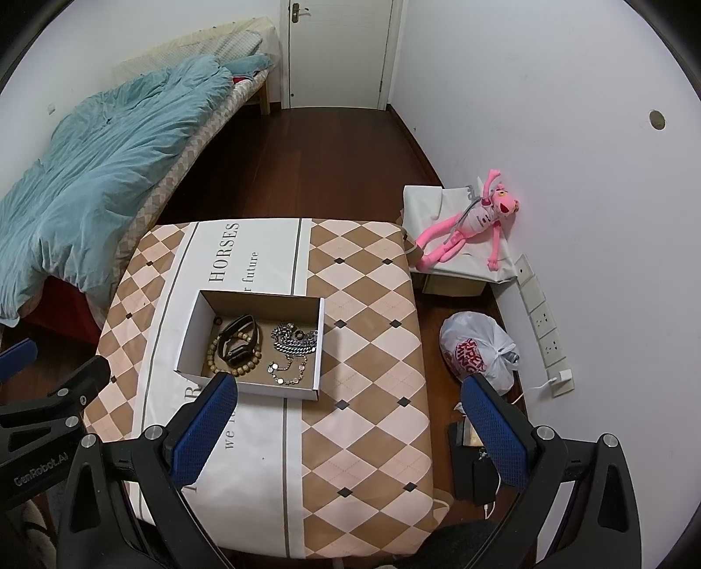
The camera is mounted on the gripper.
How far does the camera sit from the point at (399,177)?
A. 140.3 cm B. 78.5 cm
A
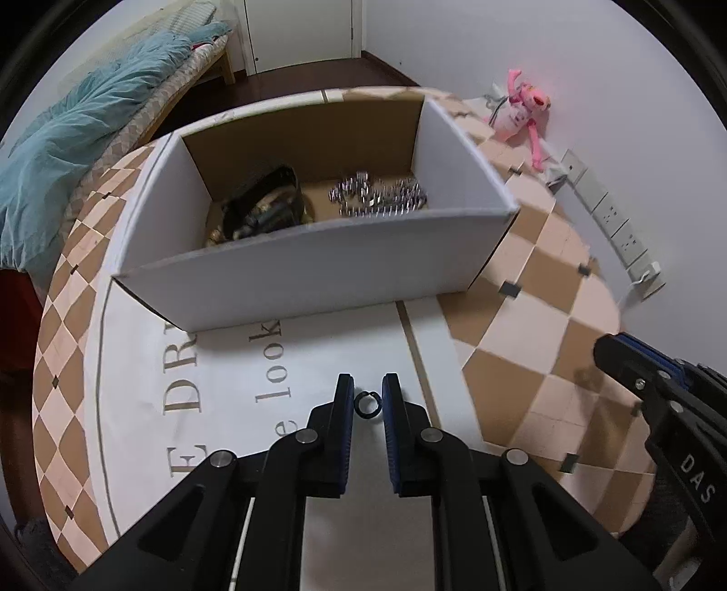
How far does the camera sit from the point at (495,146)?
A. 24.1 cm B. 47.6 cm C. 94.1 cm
A
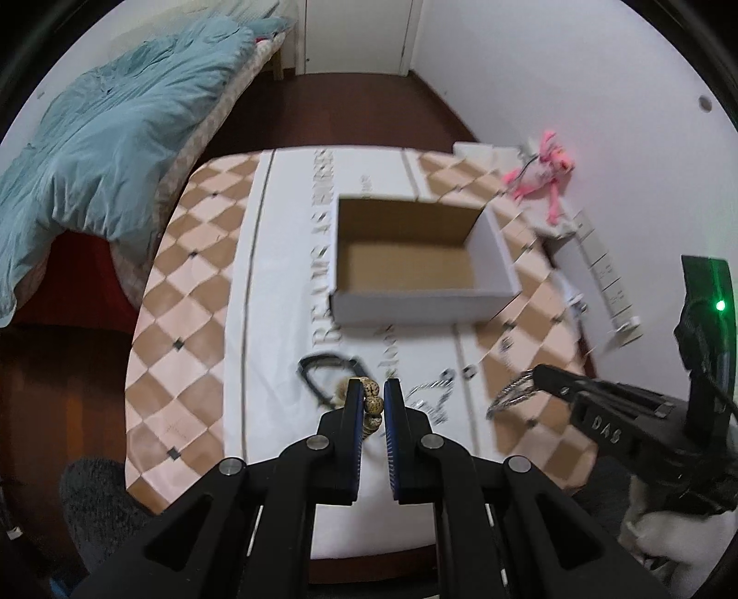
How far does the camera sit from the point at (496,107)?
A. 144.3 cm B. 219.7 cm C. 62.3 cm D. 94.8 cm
D
